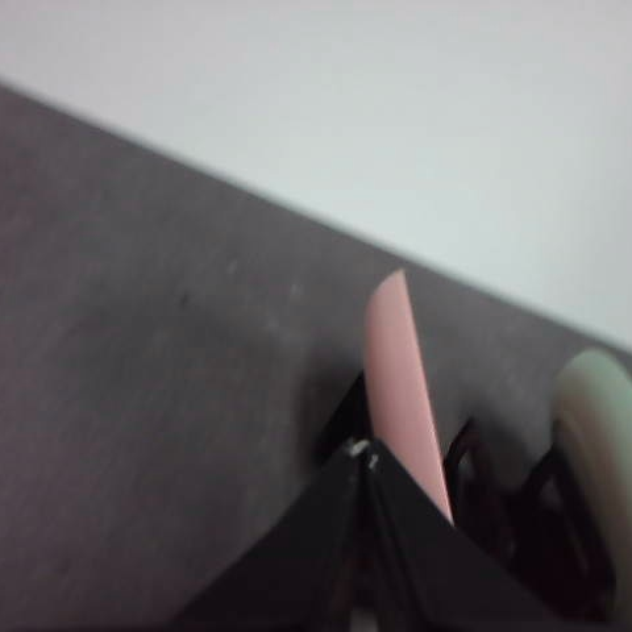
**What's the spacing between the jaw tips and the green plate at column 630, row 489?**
24.4 centimetres

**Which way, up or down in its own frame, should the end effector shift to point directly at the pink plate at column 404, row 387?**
down

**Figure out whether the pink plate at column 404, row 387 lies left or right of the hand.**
right

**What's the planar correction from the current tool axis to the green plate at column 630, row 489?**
right 13.9 centimetres, then down 12.4 centimetres

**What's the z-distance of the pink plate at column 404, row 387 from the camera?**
26.7 centimetres

